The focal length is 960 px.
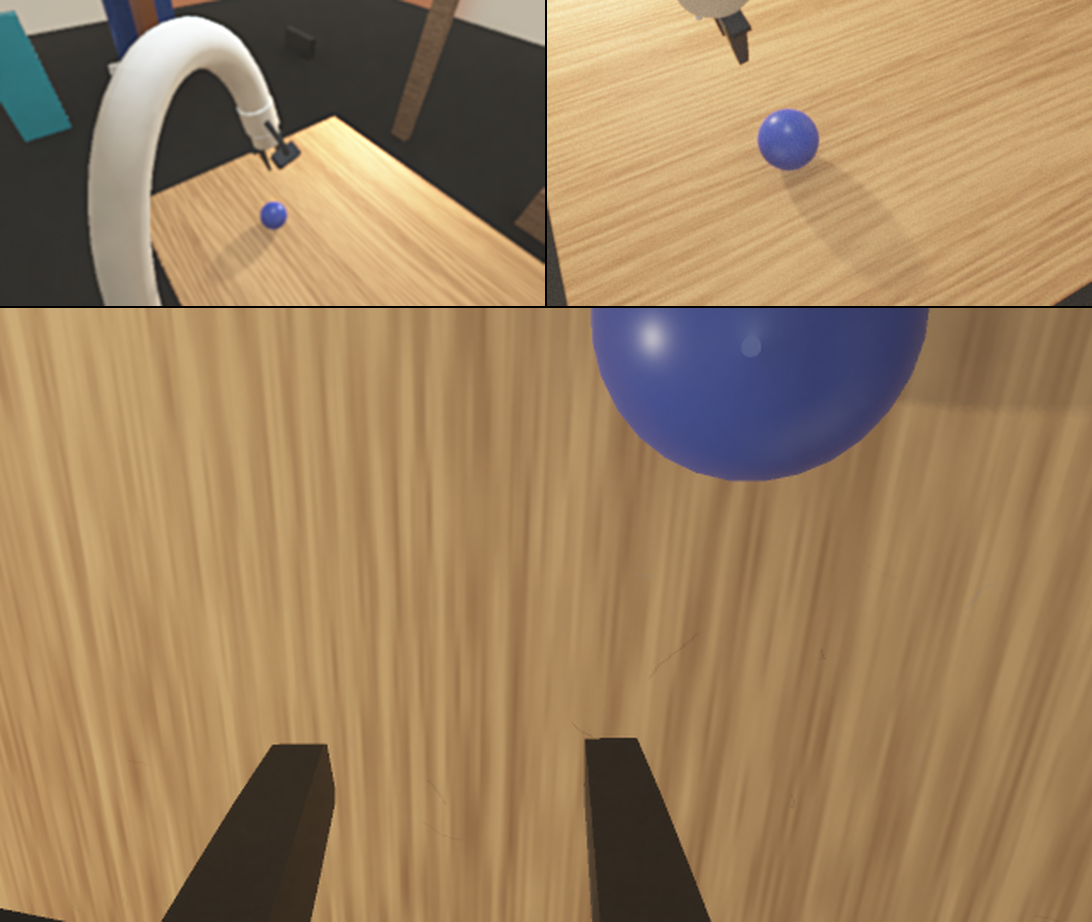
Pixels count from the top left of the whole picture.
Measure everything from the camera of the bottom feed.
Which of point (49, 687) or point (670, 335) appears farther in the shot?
point (49, 687)

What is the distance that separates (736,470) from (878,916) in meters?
0.18

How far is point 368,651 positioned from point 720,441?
156 millimetres

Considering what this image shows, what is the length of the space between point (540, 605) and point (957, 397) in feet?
0.41

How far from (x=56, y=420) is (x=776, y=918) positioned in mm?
281

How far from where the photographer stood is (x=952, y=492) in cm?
25.0

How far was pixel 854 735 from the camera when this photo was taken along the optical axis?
0.29 meters

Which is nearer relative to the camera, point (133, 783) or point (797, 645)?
point (797, 645)

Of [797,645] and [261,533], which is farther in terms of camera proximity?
[261,533]

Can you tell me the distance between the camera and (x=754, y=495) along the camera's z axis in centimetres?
26.1

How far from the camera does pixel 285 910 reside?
9.1 cm

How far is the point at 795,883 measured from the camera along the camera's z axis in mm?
314

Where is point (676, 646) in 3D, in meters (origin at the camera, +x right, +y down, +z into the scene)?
(0.039, 0.009, 0.285)

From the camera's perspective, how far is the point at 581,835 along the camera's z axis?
324 millimetres

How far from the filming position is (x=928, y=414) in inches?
9.54

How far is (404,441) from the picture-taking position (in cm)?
27.5

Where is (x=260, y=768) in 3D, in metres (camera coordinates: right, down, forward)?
(-0.031, 0.017, 0.104)

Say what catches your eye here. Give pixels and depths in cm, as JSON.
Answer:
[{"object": "ball", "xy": [754, 382], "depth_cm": 18.0}]
